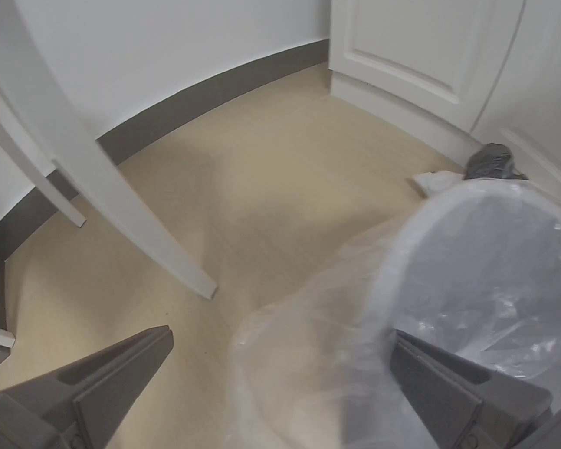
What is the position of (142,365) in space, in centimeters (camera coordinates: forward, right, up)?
(6.7, -5.1, -5.4)

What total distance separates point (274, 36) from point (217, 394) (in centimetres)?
88.3

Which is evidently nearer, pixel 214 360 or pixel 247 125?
pixel 214 360

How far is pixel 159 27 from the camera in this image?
35.9 centimetres

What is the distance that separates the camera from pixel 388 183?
0.427 meters

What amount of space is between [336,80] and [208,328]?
2.243 feet

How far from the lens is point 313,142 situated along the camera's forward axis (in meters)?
0.499

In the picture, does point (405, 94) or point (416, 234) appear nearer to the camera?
point (416, 234)

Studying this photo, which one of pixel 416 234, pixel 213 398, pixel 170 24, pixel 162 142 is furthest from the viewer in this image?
pixel 162 142

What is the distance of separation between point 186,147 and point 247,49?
1.166 ft

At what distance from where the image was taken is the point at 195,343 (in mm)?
283

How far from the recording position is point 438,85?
1.200ft

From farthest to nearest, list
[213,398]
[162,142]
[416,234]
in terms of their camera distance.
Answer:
[162,142], [213,398], [416,234]

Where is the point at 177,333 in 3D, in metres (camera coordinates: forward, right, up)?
(0.291, -0.151, -0.162)

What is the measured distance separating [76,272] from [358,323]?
1.692 feet

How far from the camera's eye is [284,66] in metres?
0.680

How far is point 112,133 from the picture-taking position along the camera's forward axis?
0.444m

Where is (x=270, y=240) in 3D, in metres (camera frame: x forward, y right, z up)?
(0.370, -0.016, -0.026)

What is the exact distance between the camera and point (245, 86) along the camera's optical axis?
0.638m

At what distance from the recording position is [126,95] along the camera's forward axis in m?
0.416

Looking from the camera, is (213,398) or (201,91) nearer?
(213,398)

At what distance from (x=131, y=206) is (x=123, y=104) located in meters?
0.474

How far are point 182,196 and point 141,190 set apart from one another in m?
0.116
